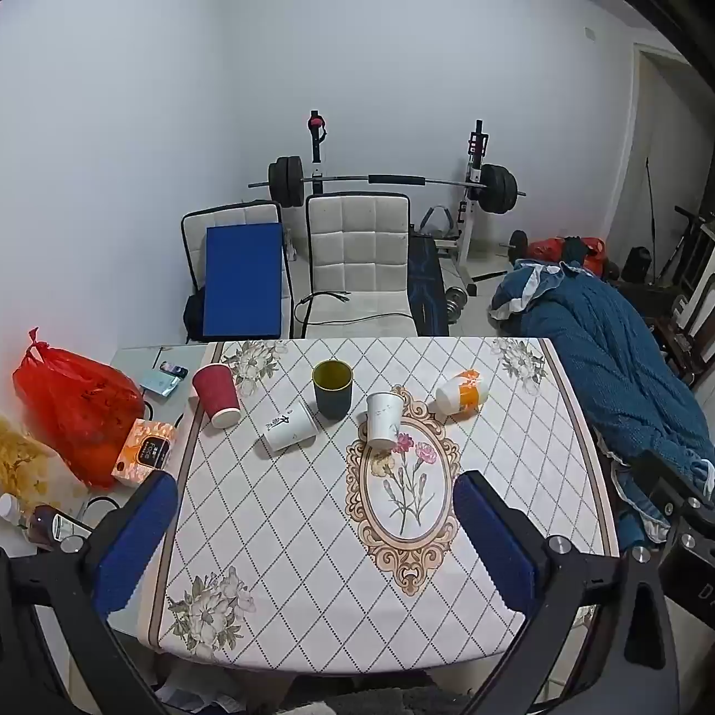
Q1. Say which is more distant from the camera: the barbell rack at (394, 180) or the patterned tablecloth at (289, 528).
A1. barbell rack

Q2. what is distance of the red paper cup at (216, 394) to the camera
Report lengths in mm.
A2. 620

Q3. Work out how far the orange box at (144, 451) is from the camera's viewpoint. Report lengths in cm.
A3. 56.2

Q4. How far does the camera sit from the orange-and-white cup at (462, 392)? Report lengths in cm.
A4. 58.0

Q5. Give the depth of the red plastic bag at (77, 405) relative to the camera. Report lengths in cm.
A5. 51.5

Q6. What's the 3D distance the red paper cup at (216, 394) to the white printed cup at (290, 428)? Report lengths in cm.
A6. 16.1

